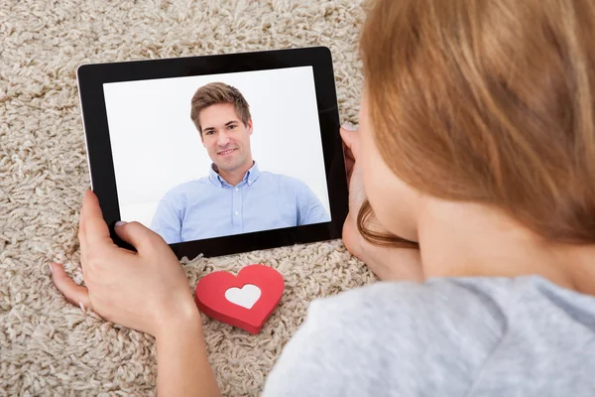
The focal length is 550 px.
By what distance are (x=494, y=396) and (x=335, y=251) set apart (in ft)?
1.36

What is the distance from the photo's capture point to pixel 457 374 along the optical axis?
1.18 feet

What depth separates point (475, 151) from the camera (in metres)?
0.40

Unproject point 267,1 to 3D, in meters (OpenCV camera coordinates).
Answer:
(-0.04, -0.29, 0.80)

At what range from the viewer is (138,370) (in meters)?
0.65

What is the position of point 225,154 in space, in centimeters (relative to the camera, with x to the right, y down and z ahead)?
(-9, -6, 70)

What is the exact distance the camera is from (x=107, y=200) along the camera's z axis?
681 mm

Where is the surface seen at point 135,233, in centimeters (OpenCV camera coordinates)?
(-20, 4, 67)

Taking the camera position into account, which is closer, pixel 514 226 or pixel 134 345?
pixel 514 226

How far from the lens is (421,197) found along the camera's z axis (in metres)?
0.47

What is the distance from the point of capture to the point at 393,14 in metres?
0.42

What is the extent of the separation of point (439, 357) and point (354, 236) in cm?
38

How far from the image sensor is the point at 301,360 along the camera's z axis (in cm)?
40

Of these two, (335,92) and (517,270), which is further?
(335,92)

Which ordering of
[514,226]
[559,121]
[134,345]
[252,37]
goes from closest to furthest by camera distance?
1. [559,121]
2. [514,226]
3. [134,345]
4. [252,37]

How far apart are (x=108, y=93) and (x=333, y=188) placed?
31 centimetres

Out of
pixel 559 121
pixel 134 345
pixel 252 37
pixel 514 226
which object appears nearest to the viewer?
pixel 559 121

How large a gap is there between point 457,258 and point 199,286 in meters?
0.34

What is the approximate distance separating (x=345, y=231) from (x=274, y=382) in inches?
14.2

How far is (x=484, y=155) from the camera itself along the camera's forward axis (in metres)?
0.40

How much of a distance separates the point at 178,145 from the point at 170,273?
16 cm

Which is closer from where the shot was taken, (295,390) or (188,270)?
(295,390)

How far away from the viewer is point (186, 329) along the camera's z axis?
0.64m
